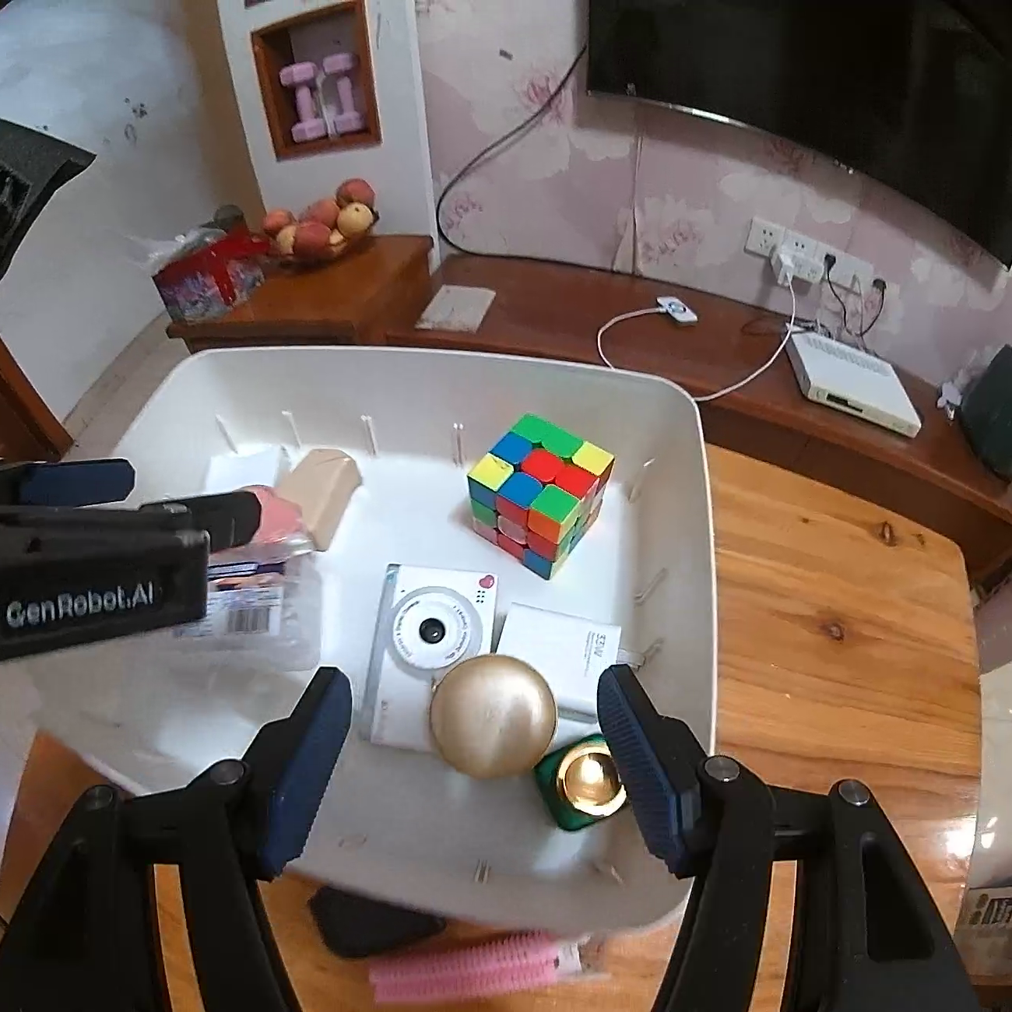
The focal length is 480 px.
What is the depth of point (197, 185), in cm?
146.5
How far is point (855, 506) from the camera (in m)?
0.28
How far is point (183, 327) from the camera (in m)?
0.78
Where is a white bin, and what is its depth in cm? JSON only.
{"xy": [410, 831], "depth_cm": 19.6}
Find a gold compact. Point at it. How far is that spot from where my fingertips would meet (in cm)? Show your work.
Where the fingertips would meet: at (480, 682), depth ~ 12.9 cm
Gold compact: at (492, 708), depth ~ 18.6 cm
Ahead = object depth - fingertip depth = 18.6 - 12.9 = 5.7 cm
Right of the fingertips ~ 0.5 cm
Down from the fingertips ~ 2.7 cm
Straight-line distance = sqrt(ahead**2 + right**2 + down**2) = sqrt(5.7**2 + 0.5**2 + 2.7**2) = 6.3 cm
